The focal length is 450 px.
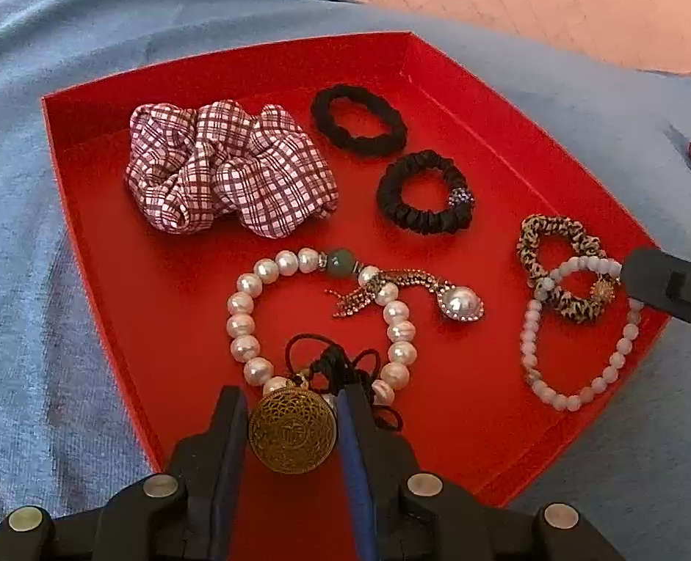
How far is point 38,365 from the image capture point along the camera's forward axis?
5.17 inches

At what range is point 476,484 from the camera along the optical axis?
0.140 m

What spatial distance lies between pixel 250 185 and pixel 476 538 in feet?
0.452

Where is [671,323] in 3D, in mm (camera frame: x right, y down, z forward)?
(190, 24, 210)

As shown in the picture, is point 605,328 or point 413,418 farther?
point 605,328

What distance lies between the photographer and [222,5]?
335 mm

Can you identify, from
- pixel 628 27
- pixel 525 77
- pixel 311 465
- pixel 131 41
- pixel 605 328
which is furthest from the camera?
pixel 628 27

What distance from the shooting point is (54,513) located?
4.10 inches

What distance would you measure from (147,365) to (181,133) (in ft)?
0.318

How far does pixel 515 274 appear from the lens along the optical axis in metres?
0.202

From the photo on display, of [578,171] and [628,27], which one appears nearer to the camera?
[578,171]

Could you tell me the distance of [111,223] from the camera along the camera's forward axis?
171mm

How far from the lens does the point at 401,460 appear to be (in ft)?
0.293

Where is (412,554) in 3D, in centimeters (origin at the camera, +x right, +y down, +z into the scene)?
(1.3, 4.7, 6.7)

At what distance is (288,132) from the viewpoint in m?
0.194

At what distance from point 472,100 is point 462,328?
0.510ft

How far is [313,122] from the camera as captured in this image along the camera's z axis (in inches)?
9.34

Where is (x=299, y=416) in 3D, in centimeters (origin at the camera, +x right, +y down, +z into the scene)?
(-1.2, 3.7, 11.8)

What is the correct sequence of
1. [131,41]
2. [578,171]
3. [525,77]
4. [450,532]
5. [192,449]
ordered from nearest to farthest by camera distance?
[450,532] < [192,449] < [578,171] < [131,41] < [525,77]

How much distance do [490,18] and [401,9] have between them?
0.113 metres

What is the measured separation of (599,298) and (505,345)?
2.41 inches

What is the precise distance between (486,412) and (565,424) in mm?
31

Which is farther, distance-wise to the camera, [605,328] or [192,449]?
[605,328]
